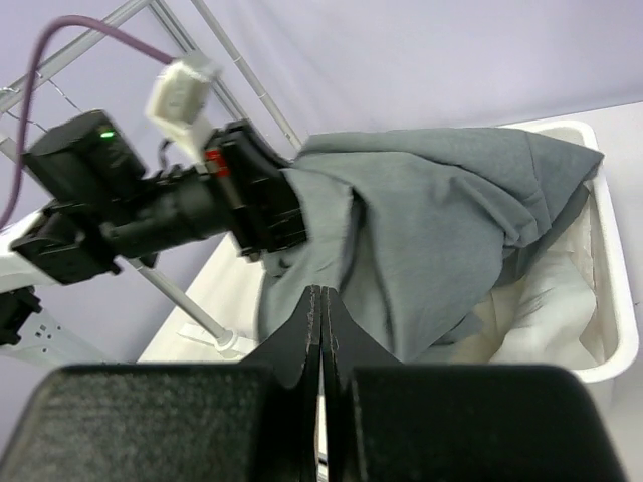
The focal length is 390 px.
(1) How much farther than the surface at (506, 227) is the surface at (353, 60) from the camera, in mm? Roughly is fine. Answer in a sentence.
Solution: The surface at (353, 60) is more remote from the camera than the surface at (506, 227) by 528 mm.
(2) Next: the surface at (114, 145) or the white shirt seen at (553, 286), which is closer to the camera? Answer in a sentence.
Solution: In the depth comparison of the surface at (114, 145) and the white shirt seen at (553, 286), the closer one is the surface at (114, 145).
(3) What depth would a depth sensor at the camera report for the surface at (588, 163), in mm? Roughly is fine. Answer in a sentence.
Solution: The distance from the camera to the surface at (588, 163) is 388 mm.
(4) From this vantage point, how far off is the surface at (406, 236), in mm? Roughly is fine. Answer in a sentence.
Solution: The estimated depth of the surface at (406, 236) from the camera is 302 mm.
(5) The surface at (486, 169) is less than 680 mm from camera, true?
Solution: yes
